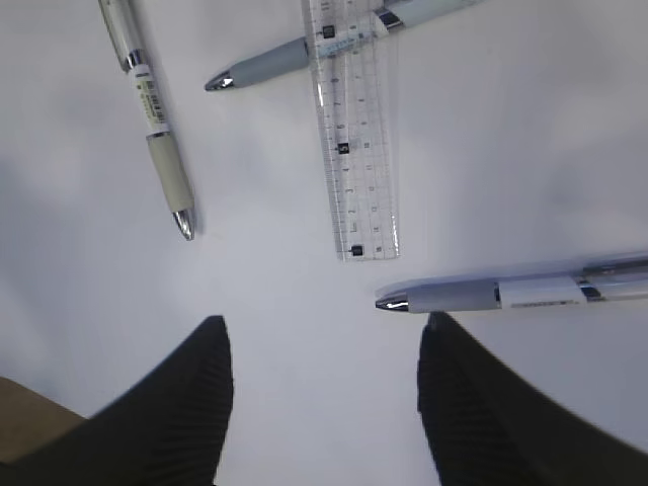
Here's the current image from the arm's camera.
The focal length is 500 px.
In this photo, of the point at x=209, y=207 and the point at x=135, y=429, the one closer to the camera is the point at x=135, y=429.
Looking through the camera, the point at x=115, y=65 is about 10.1 inches away.
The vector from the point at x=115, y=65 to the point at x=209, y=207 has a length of 3.4 inches.
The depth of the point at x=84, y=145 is 10.7 inches.
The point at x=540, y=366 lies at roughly 9.0 inches from the camera.
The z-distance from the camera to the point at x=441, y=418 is 4.0 inches.
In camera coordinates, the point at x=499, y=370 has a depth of 3.5 inches.
